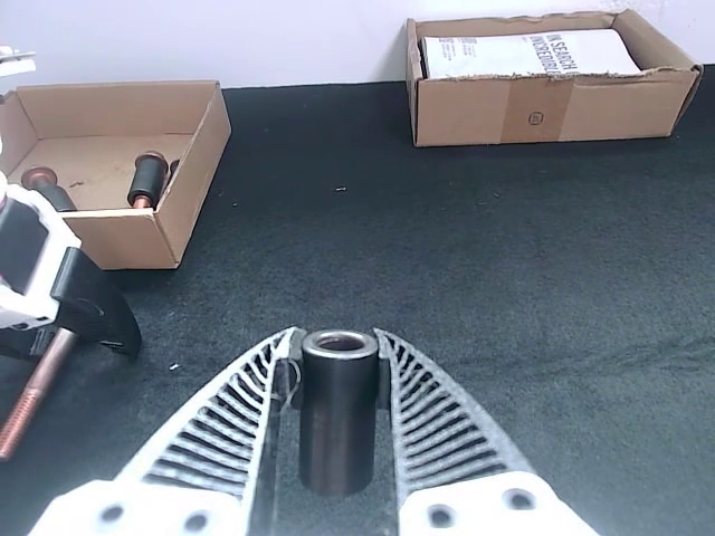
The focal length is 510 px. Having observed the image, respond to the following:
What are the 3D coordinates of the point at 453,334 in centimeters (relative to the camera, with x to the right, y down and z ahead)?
(5.0, 3.8, 25.6)

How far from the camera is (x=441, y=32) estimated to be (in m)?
0.425

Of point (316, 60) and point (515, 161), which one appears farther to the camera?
point (316, 60)

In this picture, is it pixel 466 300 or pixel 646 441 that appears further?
pixel 466 300

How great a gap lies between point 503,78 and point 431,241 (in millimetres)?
127

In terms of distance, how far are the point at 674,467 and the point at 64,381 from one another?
280 millimetres

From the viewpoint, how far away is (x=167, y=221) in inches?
11.04

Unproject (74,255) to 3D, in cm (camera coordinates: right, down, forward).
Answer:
(-12.0, -0.2, 21.8)

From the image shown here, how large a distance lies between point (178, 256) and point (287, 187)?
0.097m

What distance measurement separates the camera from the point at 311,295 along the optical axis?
28.3 cm

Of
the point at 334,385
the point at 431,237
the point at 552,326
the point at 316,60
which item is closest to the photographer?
the point at 334,385

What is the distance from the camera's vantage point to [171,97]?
382mm

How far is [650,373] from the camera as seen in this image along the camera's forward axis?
0.763 ft

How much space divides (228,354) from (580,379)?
0.557 ft

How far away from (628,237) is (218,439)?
281mm

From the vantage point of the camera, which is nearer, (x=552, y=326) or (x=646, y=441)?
(x=646, y=441)

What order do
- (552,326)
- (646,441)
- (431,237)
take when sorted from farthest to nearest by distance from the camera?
(431,237), (552,326), (646,441)

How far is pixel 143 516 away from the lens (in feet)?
0.236

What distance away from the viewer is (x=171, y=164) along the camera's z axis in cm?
37.6

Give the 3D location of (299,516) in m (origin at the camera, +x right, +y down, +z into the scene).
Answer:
(-0.021, 0.101, 0.200)

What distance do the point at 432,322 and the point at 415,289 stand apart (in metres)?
0.024

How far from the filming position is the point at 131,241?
0.280m

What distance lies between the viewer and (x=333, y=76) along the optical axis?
0.457 meters
